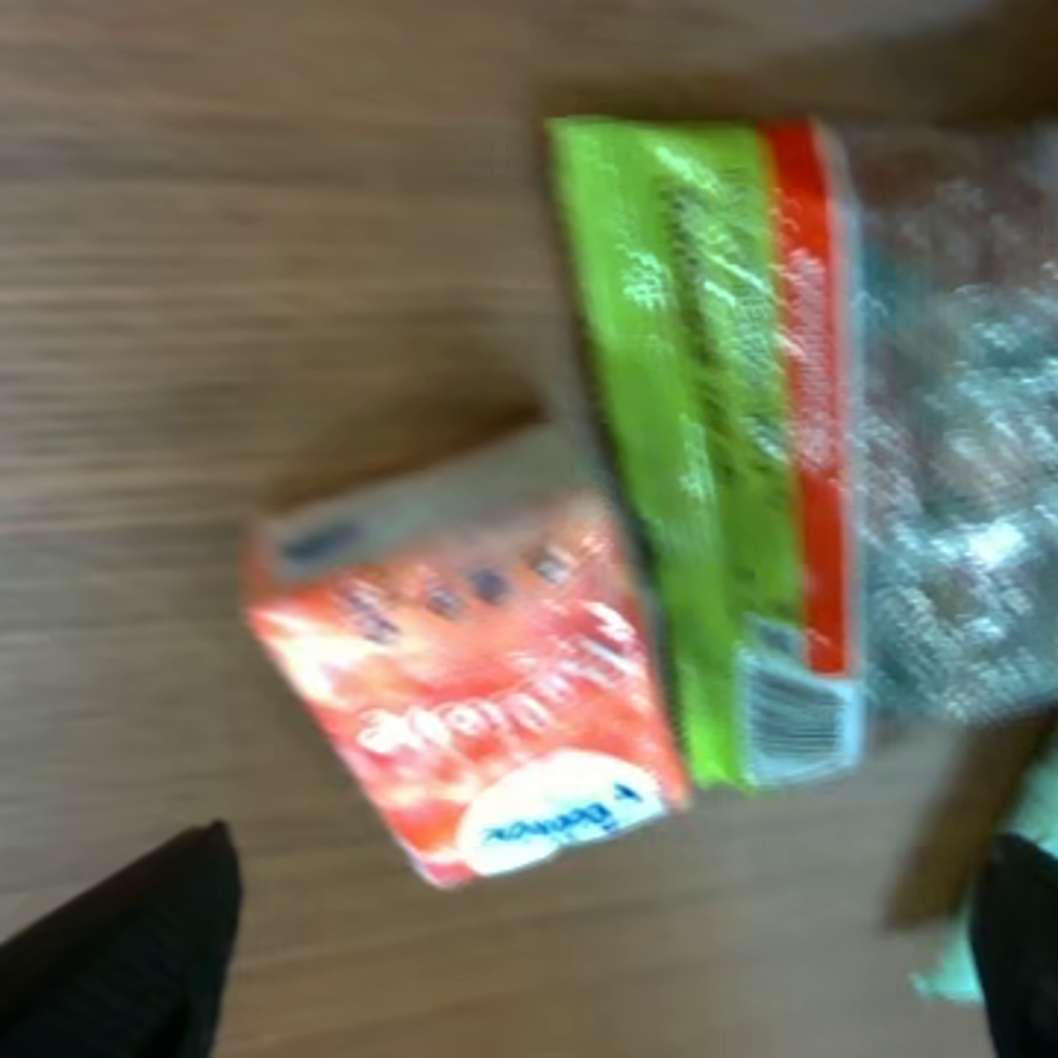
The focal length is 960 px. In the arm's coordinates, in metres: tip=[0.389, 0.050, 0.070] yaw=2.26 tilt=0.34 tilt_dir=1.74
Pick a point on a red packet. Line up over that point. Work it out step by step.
Red packet: at (442, 586)
Spot straight below the gripper: (490, 549)
Offset right in the image ≈ -0.007 m
Offset up in the image ≈ -0.004 m
Image right, in the arm's axes = (cos(yaw), sin(yaw)) = (cos(2.26), sin(2.26)) = (-0.636, 0.772)
Image up, in the arm's axes = (-sin(yaw), cos(yaw)) = (-0.772, -0.636)
Move = offset right × image right + offset up × image up = -0.007 × (-0.636, 0.772) + (-0.004) × (-0.772, -0.636) = (0.008, -0.003) m
Goal = tip + move = (0.389, 0.050) + (0.008, -0.003) = (0.397, 0.047) m
Distance to move = √(0.008² + (-0.003)²) = 0.009 m
Lined up before moving (within 0.02 m)? 0.009 < 0.02, so yes
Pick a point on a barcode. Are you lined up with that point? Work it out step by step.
Barcode: at (800, 706)
Spot straight below the gripper: (490, 549)
Offset right in the image ≈ 0.055 m
Offset up in the image ≈ -0.047 m
Image right, in the arm's axes = (cos(yaw), sin(yaw)) = (cos(2.26), sin(2.26)) = (-0.636, 0.772)
Image up, in the arm's axes = (-sin(yaw), cos(yaw)) = (-0.772, -0.636)
Move = offset right × image right + offset up × image up = 0.055 × (-0.636, 0.772) + (-0.047) × (-0.772, -0.636) = (0.001, 0.072) m
Goal = tip + move = (0.389, 0.050) + (0.001, 0.072) = (0.390, 0.122) m
Distance to move = √(0.001² + 0.072²) = 0.072 m
Lined up (within 0.02 m)? 0.072 ≥ 0.02, so no
